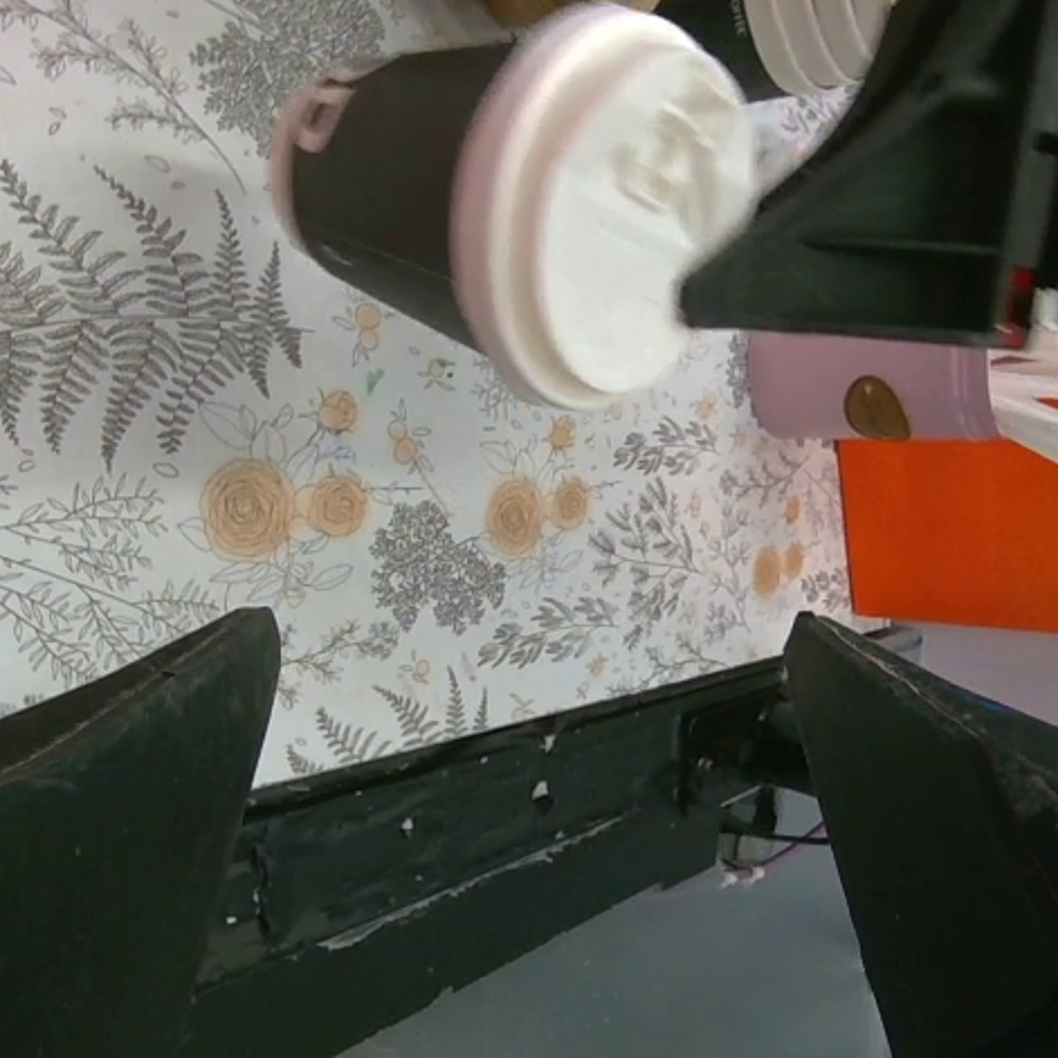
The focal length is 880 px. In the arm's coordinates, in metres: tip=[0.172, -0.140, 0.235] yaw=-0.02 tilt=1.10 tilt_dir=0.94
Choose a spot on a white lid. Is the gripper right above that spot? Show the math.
White lid: pixel (607, 176)
Where the gripper would land: (54, 554)
Offset right in the image ≈ 0.042 m
Offset up in the image ≈ 0.091 m
Image right, in the arm's axes = (cos(yaw), sin(yaw)) = (cos(-0.02), sin(-0.02)) = (1.000, -0.020)
Image up, in the arm's axes = (-sin(yaw), cos(yaw)) = (0.020, 1.000)
Move = offset right * image right + offset up * image up = 0.042 * (1.000, -0.020) + 0.091 * (0.020, 1.000) = (0.044, 0.090) m
New position = tip + move = (0.172, -0.140) + (0.044, 0.090) = (0.216, -0.050) m
Distance to move = sqrt(0.044^2 + 0.090^2) = 0.100 m
Lined up (within 0.02 m)? 0.100 >= 0.02, so no
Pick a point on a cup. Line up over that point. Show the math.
Cup: pixel (526, 194)
Where the gripper would land: (54, 554)
Offset right in the image ≈ 0.022 m
Offset up in the image ≈ 0.083 m
Image right, in the arm's axes = (cos(yaw), sin(yaw)) = (cos(-0.02), sin(-0.02)) = (1.000, -0.020)
Image up, in the arm's axes = (-sin(yaw), cos(yaw)) = (0.020, 1.000)
Move = offset right * image right + offset up * image up = 0.022 * (1.000, -0.020) + 0.083 * (0.020, 1.000) = (0.024, 0.083) m
New position = tip + move = (0.172, -0.140) + (0.024, 0.083) = (0.196, -0.057) m
Distance to move = sqrt(0.024^2 + 0.083^2) = 0.086 m
Already lined up (within 0.02 m)? 0.086 >= 0.02, so no
